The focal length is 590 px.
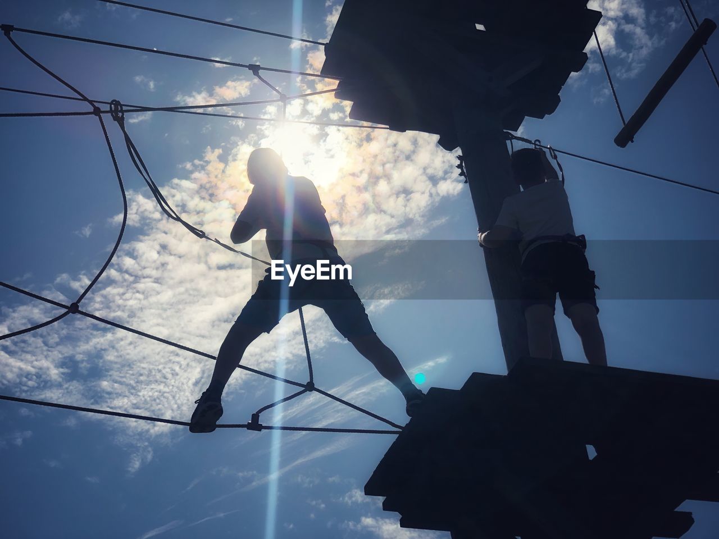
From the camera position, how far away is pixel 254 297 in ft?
11.9

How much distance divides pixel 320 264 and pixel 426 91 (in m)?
1.81

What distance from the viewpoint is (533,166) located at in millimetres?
3629

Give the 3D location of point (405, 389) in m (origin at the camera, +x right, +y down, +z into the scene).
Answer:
(0.27, 0.69, 3.40)

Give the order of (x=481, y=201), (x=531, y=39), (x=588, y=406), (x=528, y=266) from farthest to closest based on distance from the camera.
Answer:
(x=531, y=39), (x=481, y=201), (x=528, y=266), (x=588, y=406)

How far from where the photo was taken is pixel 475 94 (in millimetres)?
4438

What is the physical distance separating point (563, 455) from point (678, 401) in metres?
0.62

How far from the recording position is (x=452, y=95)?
4.52m

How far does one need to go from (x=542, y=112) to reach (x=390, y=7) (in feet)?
5.10

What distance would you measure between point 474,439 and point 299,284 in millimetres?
1380

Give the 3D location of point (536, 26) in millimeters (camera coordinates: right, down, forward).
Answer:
(1379, -1896, 4629)

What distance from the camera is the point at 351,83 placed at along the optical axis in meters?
4.89

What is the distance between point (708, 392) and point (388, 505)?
1.75m

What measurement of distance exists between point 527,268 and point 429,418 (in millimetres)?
1014

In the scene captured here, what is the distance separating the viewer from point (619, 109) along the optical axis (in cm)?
494

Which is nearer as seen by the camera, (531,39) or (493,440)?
(493,440)

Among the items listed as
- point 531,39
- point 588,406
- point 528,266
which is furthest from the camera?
point 531,39

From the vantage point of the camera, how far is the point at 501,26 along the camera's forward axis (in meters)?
4.63

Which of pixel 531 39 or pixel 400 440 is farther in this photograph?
pixel 531 39

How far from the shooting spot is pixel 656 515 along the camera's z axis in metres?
3.18

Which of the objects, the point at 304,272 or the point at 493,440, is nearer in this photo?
the point at 493,440

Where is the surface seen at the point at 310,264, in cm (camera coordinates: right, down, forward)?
(-30, -3, 366)

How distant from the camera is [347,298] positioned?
3.68 meters
